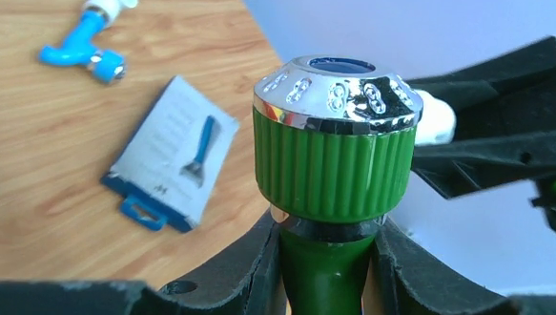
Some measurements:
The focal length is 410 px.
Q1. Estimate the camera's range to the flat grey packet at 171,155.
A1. 51.7 cm

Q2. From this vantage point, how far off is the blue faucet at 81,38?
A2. 52.0 cm

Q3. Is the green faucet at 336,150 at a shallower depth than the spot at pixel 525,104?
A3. yes

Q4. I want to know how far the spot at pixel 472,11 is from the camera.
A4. 69.8 cm

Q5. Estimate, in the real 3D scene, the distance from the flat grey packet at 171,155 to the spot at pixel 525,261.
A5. 71.8 cm

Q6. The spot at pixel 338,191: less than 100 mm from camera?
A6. yes

